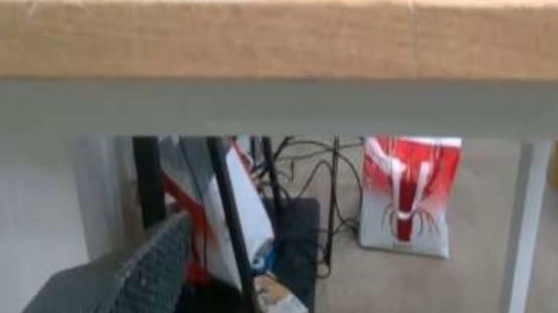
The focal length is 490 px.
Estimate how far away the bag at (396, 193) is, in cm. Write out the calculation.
Actual size: about 26.3 cm
Edge pixels: (363, 191), (448, 198)
Apparent size = sqrt((448 - 363)^2 + (198 - 191)^2) = 85 px
Distance = focal length * actual size / apparent size = 490 * 26.3 / 85 = 151.6 cm
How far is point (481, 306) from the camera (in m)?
1.368
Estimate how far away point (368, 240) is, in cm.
160.9
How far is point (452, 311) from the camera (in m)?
1.351
